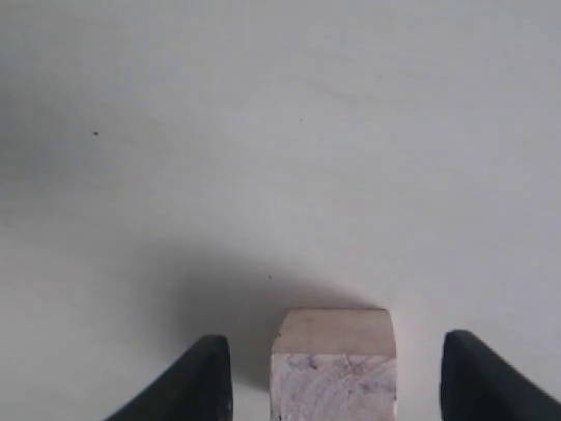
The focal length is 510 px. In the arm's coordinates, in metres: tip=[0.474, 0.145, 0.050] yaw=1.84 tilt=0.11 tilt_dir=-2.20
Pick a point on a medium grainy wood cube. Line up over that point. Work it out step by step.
Medium grainy wood cube: pixel (333, 381)
Going straight down, the gripper lands at: (345, 266)
Offset right in the picture ≈ -0.002 m
Offset up in the picture ≈ -0.021 m
Picture right, in the arm's axes = (cos(yaw), sin(yaw)) = (cos(1.84), sin(1.84)) = (-0.266, 0.964)
Picture up, in the arm's axes = (-sin(yaw), cos(yaw)) = (-0.964, -0.266)
Move = offset right × picture right + offset up × picture up = -0.002 × (-0.266, 0.964) + (-0.021) × (-0.964, -0.266) = (0.021, 0.004) m
Goal = tip + move = (0.474, 0.145) + (0.021, 0.004) = (0.495, 0.149) m
Distance to move = √(0.021² + 0.004²) = 0.021 m
Lined up before moving (within 0.02 m)? 0.021 ≥ 0.02, so no
